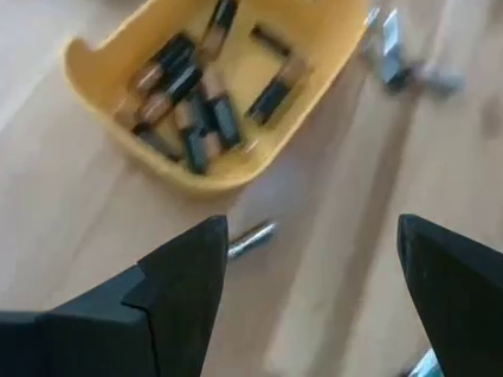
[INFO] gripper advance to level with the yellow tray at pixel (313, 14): 17.1 centimeters
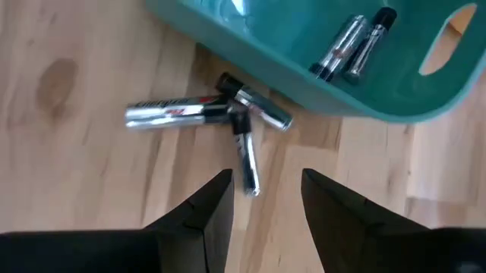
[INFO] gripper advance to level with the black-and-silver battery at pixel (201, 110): 2.3 centimeters
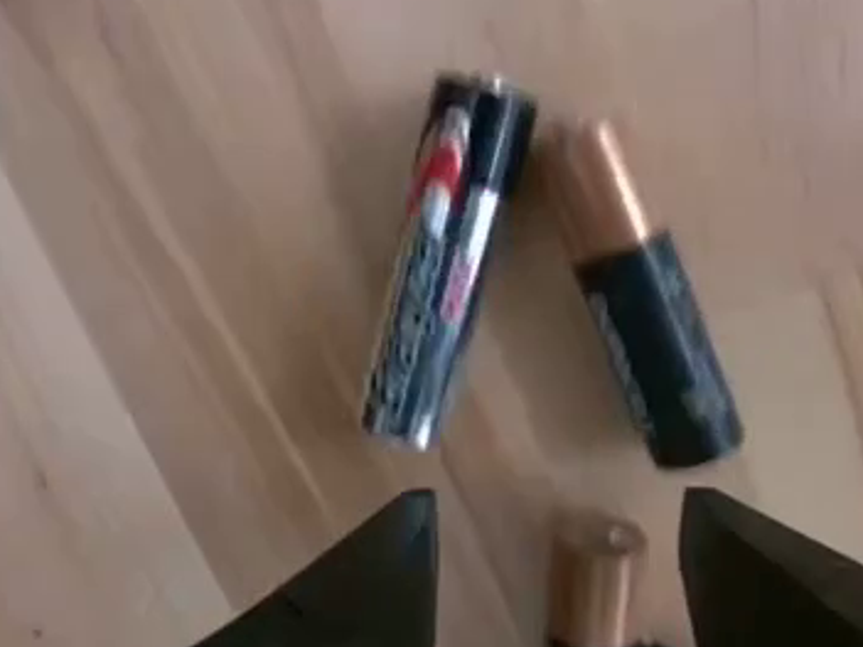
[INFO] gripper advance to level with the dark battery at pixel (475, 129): 1.5 centimeters
